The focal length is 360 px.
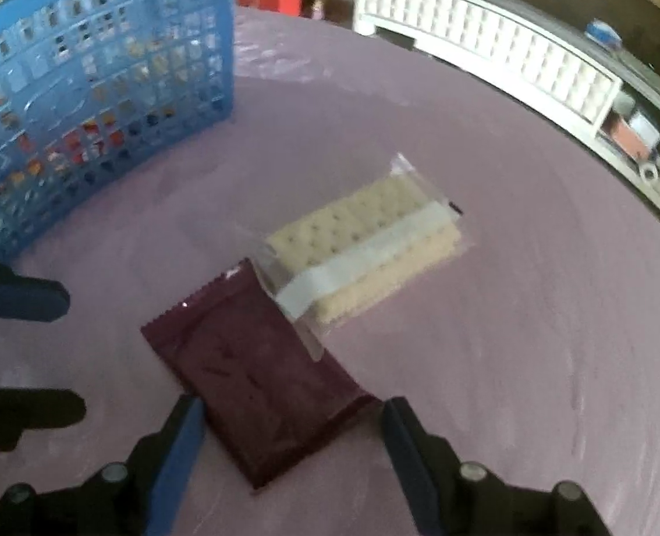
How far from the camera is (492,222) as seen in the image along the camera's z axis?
0.610ft

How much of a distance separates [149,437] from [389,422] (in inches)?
2.98

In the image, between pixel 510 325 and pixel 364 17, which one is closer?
pixel 510 325

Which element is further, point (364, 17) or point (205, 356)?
point (364, 17)

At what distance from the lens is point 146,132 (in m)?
0.18

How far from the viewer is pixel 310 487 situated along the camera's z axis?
0.11 m

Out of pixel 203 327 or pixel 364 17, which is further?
pixel 364 17

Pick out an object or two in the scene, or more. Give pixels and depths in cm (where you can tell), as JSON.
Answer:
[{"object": "blue mesh basket", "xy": [59, 89]}, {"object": "dark maroon snack packet", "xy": [262, 375], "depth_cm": 12.5}]

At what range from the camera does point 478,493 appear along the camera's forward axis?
0.214 ft

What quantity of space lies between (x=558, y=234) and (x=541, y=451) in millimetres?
130

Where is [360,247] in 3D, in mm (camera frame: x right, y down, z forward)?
(13, -9, 149)

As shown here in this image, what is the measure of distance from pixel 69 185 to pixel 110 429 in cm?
13.3

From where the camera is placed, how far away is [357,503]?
0.344 ft

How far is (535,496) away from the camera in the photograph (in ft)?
0.22

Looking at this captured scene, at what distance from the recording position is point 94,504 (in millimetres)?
51

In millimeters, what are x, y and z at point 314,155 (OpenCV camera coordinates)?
(-8, -67, 203)

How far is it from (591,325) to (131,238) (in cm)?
24.8

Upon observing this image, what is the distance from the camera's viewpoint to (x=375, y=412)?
12.3 centimetres
